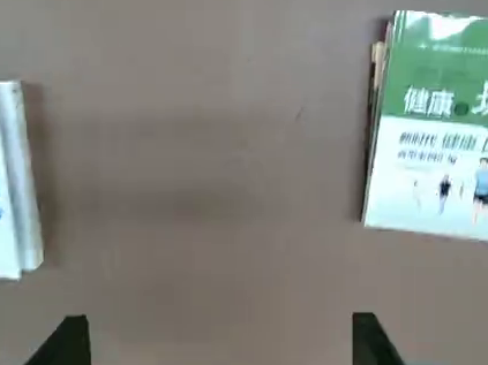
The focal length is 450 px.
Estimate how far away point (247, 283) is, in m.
0.58
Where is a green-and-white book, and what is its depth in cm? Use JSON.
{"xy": [462, 126], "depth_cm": 48.1}
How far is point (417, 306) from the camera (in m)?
0.57
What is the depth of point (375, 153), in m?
0.50
